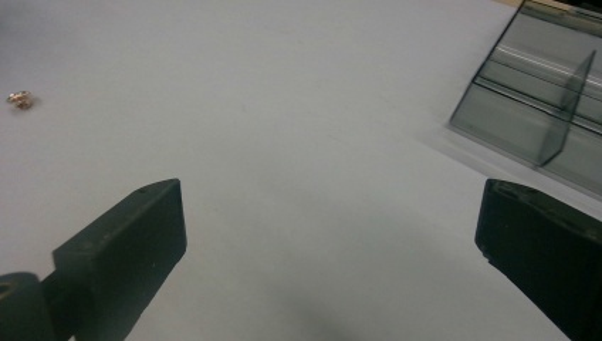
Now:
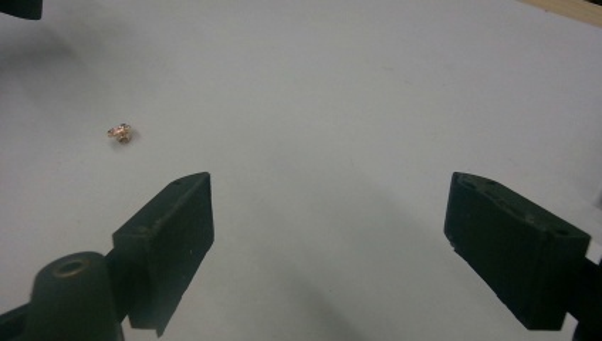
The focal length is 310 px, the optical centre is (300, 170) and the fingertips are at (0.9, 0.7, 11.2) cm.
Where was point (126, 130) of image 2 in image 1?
[26, 96]
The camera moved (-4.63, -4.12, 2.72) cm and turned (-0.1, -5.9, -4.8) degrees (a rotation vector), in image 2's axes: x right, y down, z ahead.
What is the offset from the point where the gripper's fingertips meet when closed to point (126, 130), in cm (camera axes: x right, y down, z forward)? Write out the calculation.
Same point in image 1: (26, 96)
Lens distortion: small
Corrected for the turn = (26, 96) rotated by (0.1, 5.9, 4.8) degrees = (85, 82)
Disparity in y = 82 − 130 = -48 px
Pixels from centre = 82 − 170 = -88 px
Depth = (focal length × move down − pixels from centre × move ahead) ÷ disparity = (310 × (-4.12) − (-88) × 2.72) ÷ (-48) = (-1277.2 − (-239.36)) ÷ (-48) = -1037.84 ÷ (-48) = 21.6 cm
Right of the camera = (x − centre x) × depth ÷ focal length = (126 − 300) × 21.6 ÷ 310 = -12.1 cm
Down from the camera = (y − centre y) × depth ÷ focal length = (130 − 170) × 21.6 ÷ 310 = -2.8 cm
Offset = (right, down, depth) − fingertips = (-12.1, -2.8, 21.6) − (0.9, 0.7, 11.2) = (-13.0, -3.5, 10.4) cm
Would the fingertips close on that exact spot? no
